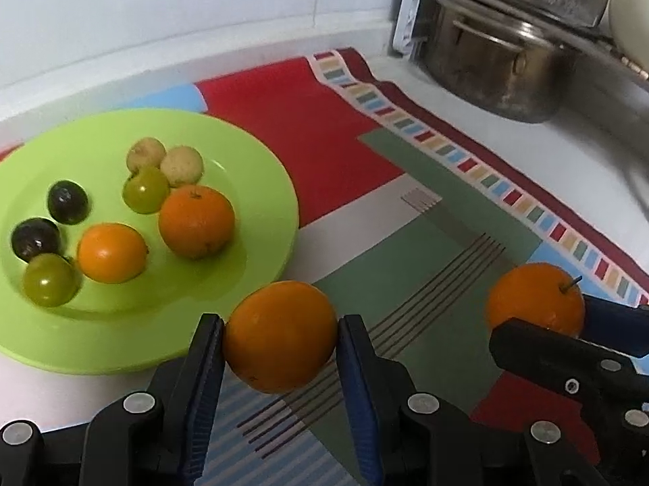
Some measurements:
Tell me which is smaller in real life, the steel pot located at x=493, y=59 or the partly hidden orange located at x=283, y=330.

partly hidden orange

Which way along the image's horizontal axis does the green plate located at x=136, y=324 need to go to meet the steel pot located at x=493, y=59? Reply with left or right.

right

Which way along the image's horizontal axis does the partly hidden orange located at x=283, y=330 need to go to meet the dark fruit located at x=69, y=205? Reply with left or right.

left

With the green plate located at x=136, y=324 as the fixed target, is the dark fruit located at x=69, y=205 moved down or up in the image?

down

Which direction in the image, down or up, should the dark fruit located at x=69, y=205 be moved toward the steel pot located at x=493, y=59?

up

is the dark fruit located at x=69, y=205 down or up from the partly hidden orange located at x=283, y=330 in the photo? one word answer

up

